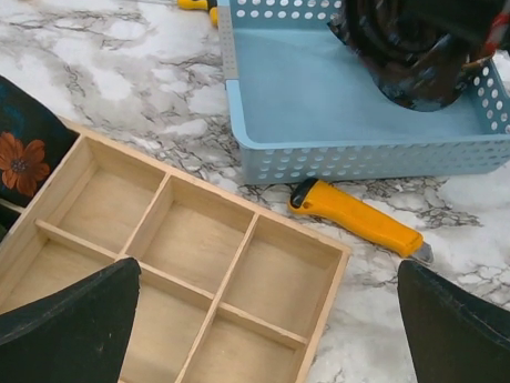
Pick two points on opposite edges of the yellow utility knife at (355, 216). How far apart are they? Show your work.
True size ≈ 13.9 cm
Edge pixels: (294, 191), (429, 246)
Size in pixels = sqrt((429 - 294)^2 + (246 - 191)^2) = 146 px
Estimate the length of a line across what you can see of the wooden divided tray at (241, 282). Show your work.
True size ≈ 22.9 cm
Edge pixels: (17, 222), (314, 354)
Size in pixels = sqrt((314 - 17)^2 + (354 - 222)^2) = 325 px
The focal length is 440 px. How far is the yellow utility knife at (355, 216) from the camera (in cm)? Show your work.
Distance = focal length * true size / size in pixels = 440 * 13.9 / 146 = 41.9 cm
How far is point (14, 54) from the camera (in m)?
0.418
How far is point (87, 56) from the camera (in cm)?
43.1
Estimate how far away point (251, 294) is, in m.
0.365
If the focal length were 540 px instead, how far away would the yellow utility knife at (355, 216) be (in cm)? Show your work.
Distance = focal length * true size / size in pixels = 540 * 13.9 / 146 = 51.4 cm
